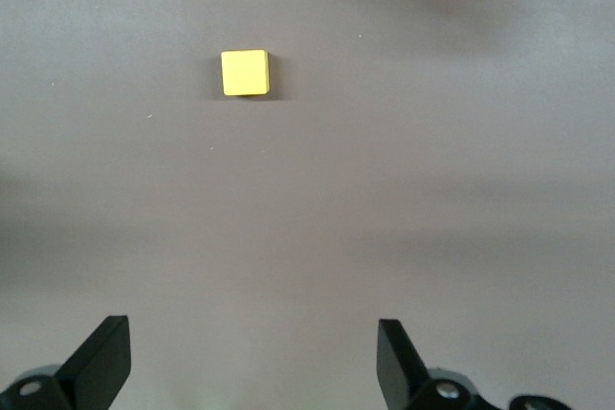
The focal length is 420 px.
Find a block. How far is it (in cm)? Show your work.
Position in the image: (246, 74)
Endpoints: (222, 74), (269, 72)
Size in the image = √((269 - 222)² + (74 - 72)²) = 47 px
Actual size ≈ 5.4 cm
Distance = focal length · actual size / size in the image = 420 · 5.4 / 47 = 48.3 cm
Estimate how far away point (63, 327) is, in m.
0.626
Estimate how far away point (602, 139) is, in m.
0.530
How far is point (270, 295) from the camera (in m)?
0.599
